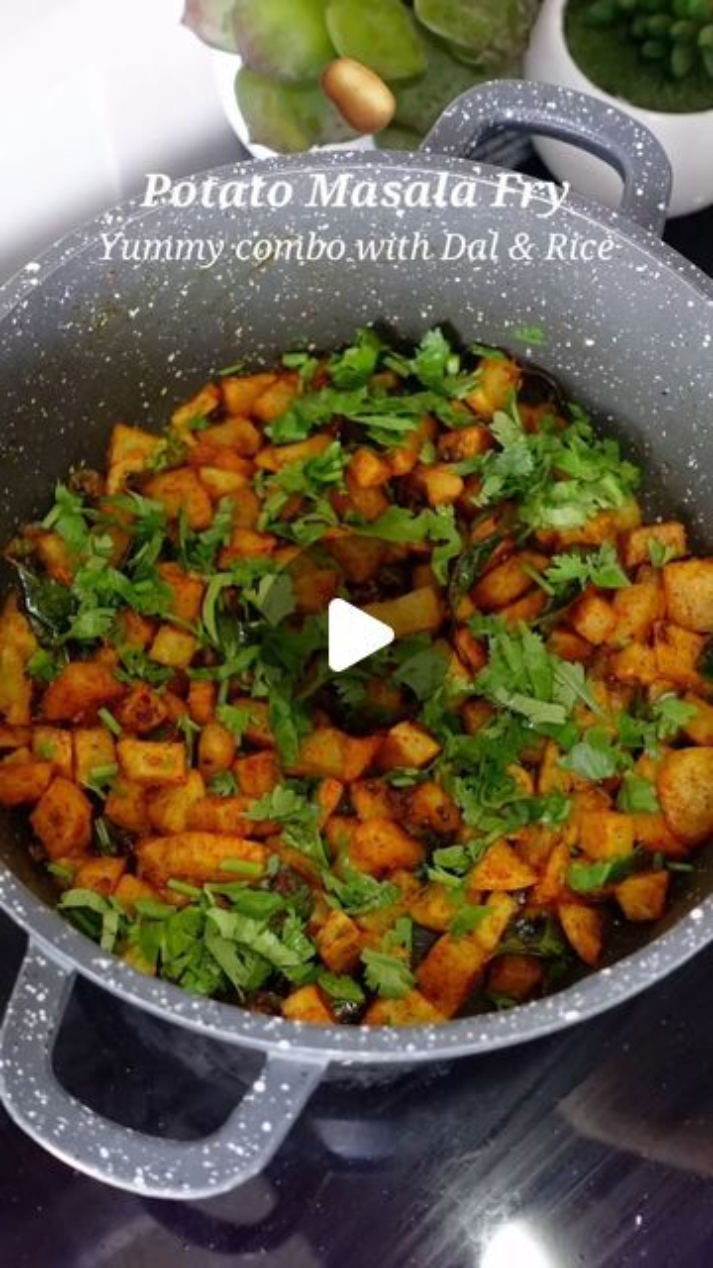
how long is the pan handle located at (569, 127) 95 millimetres
